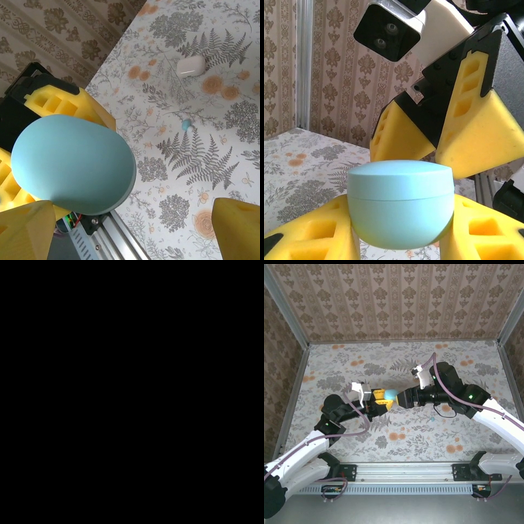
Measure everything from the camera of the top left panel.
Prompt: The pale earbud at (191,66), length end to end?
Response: 6.0 centimetres

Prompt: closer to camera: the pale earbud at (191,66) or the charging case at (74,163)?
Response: the charging case

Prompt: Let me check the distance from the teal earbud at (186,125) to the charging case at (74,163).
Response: 34.6 centimetres

